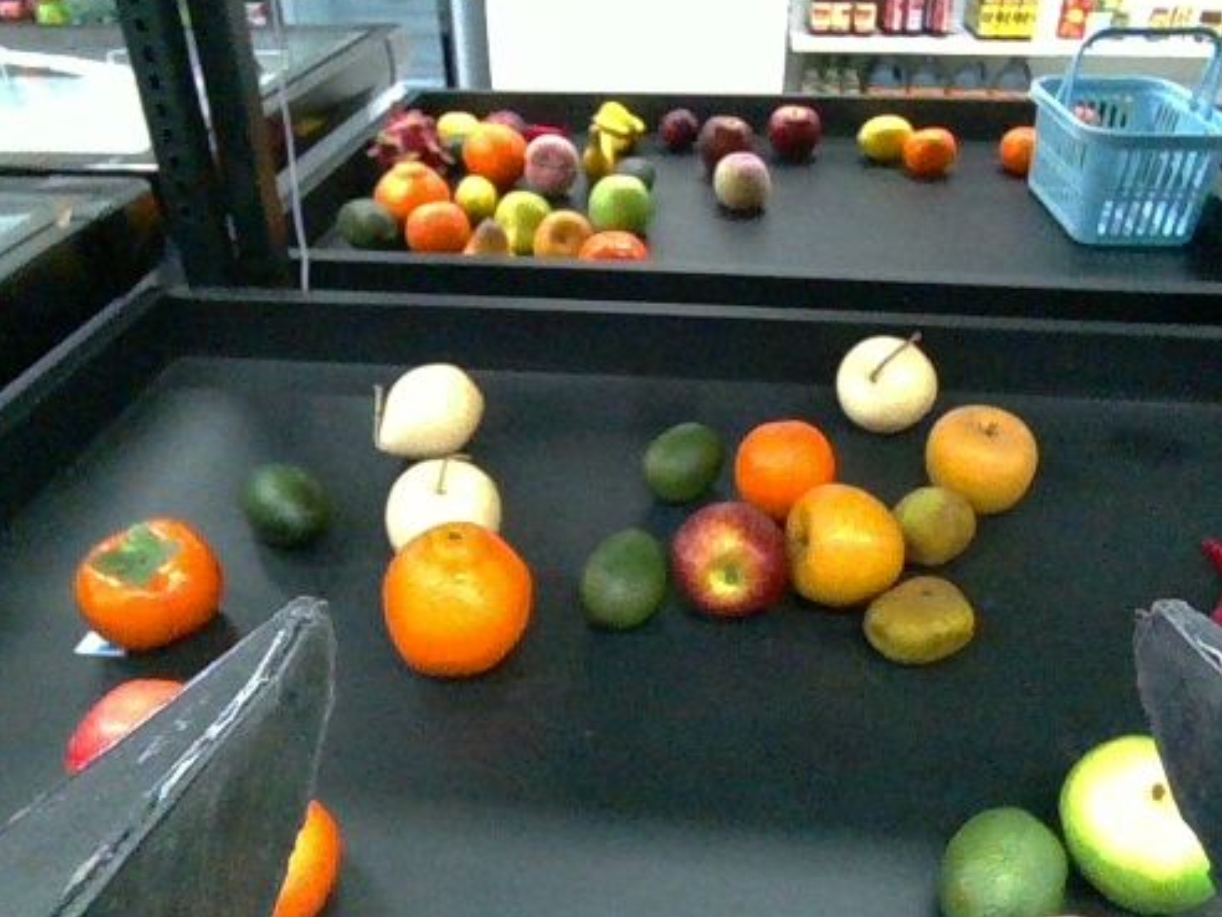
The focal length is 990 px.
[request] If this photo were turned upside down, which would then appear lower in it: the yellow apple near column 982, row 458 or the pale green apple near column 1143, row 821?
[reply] the yellow apple
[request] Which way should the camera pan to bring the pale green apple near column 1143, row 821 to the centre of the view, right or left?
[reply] right
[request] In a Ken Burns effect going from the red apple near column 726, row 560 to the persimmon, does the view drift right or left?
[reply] left
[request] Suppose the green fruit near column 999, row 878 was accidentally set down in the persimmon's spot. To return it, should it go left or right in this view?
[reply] right
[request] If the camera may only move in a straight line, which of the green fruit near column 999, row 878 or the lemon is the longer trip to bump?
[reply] the lemon
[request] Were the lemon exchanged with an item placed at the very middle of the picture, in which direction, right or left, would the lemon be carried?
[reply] left
